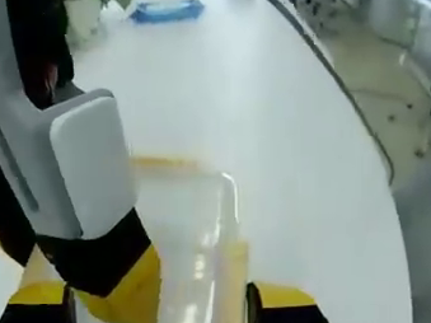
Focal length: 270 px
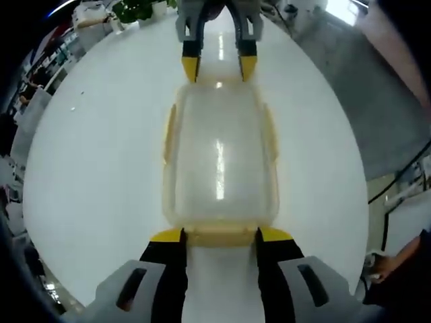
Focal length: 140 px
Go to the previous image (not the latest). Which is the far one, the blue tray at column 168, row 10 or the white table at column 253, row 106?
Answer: the blue tray
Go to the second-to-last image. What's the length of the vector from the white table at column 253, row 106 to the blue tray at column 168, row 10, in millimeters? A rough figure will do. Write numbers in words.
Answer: four hundred five millimetres
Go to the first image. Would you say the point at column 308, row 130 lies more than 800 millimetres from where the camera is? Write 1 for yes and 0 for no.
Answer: 0
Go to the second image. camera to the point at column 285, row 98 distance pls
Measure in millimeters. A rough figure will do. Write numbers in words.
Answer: one hundred seventy-six millimetres
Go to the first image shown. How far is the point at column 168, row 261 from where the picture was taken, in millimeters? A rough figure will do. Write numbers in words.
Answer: two hundred millimetres
